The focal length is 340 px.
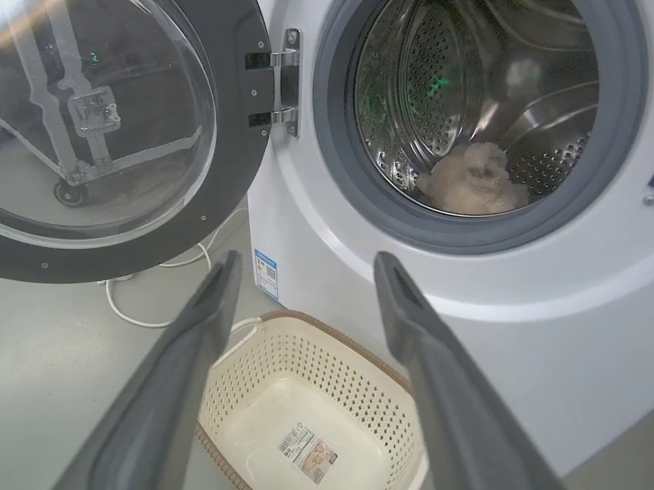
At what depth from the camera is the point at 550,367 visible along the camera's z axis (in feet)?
1.27

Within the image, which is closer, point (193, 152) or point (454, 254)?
point (193, 152)

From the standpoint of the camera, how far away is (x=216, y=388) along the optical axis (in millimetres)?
497

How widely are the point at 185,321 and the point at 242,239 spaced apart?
911 mm

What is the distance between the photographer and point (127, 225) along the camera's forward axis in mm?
366

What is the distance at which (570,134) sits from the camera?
2.013 ft

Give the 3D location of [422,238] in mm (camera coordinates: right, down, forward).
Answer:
(123, -8, 450)

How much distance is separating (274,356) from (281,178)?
1.033 feet

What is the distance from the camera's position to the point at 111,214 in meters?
0.36

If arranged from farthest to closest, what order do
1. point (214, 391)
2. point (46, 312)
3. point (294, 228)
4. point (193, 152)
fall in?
point (46, 312)
point (294, 228)
point (214, 391)
point (193, 152)

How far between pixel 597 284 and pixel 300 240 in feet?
1.31

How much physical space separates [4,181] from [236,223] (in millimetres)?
731

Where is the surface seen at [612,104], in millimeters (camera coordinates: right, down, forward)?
(226, -111, 273)

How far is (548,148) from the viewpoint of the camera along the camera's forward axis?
646mm

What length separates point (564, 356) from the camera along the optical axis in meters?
0.37

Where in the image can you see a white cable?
[133, 321]

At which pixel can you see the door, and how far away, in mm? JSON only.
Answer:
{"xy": [245, 135], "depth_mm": 451}

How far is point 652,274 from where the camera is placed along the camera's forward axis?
0.962ft

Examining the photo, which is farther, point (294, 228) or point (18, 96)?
point (294, 228)
